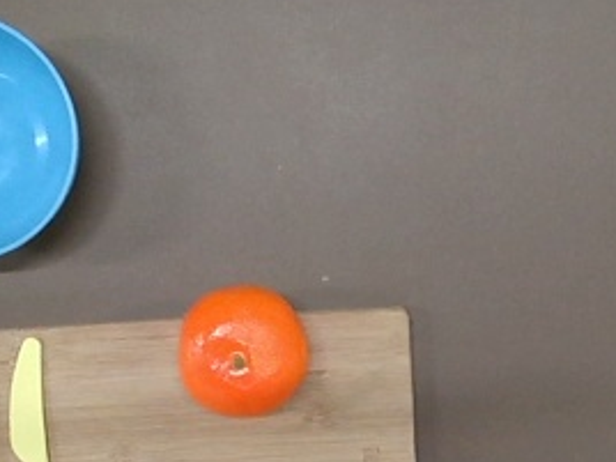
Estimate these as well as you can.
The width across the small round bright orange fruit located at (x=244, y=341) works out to 0.069m.
